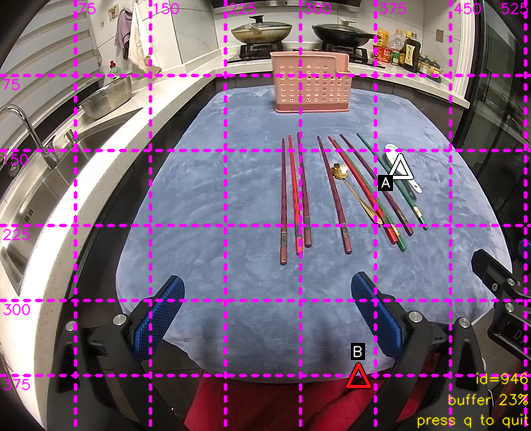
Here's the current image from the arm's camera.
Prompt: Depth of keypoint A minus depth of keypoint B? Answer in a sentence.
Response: Behind keypoint B, at a greater camera distance, sits keypoint A, by 14.8 cm.

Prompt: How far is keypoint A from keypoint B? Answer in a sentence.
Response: The real-world distance between keypoint A and keypoint B is approximately 31.9 cm.

